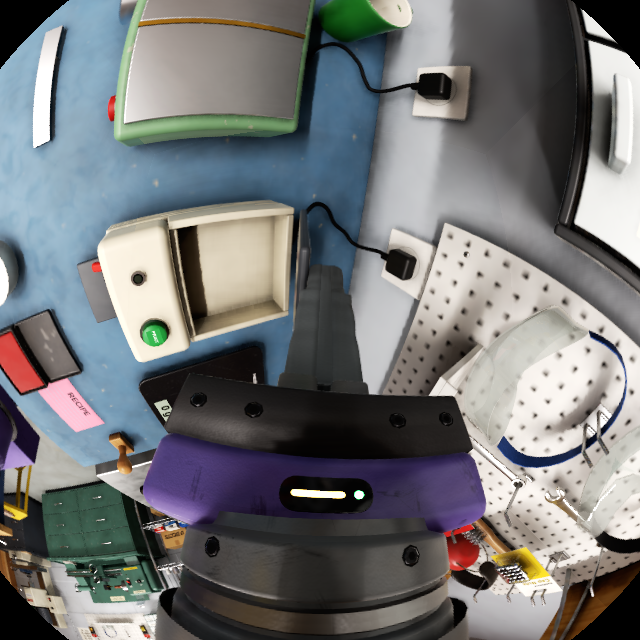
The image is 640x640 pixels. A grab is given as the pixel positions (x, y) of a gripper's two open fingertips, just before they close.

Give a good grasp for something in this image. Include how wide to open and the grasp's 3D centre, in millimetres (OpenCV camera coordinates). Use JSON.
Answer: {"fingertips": [[29, 91], [63, 76]], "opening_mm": 45, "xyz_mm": [-276, -238, 35]}

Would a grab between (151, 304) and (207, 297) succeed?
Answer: No

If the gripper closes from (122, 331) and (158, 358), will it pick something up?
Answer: No

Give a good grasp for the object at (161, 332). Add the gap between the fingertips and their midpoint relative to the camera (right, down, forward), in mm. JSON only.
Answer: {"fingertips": [[132, 332], [176, 329]], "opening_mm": 48, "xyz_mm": [-163, 11, 204]}

